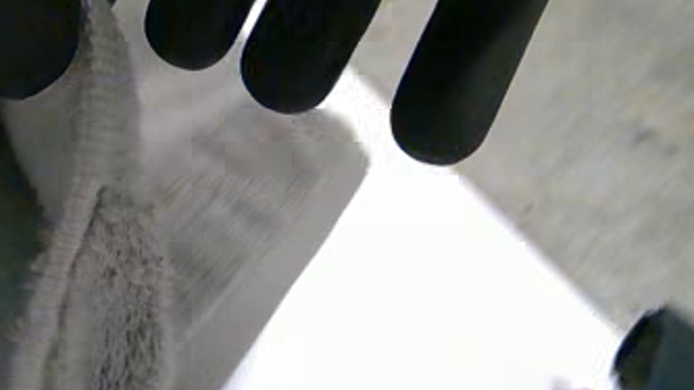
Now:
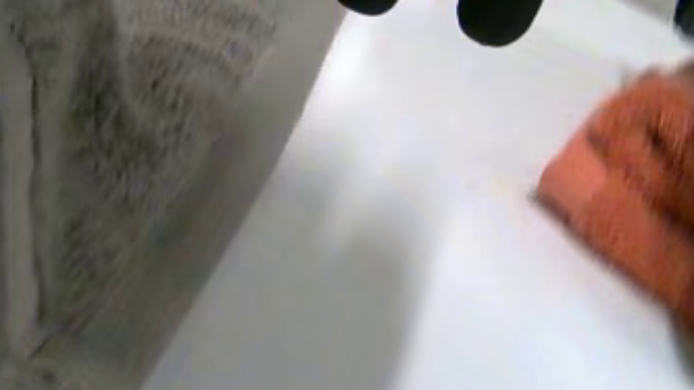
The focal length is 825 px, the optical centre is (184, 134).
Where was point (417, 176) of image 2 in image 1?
out of view
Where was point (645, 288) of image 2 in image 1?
out of view
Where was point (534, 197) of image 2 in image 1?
out of view
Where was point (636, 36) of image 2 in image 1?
[578, 339]
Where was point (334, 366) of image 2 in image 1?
out of view
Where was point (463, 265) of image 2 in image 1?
out of view
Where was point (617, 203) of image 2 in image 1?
out of view
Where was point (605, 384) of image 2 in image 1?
out of view
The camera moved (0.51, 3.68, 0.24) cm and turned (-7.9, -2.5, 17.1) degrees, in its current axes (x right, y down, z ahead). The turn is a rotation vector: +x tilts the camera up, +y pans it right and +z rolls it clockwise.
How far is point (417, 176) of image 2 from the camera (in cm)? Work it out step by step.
Same point in image 1: out of view, so can't triangulate
Depth by eye ≈ 23.7 cm
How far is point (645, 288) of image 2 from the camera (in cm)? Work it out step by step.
Same point in image 1: out of view, so can't triangulate
Depth by eye ≈ 22.3 cm
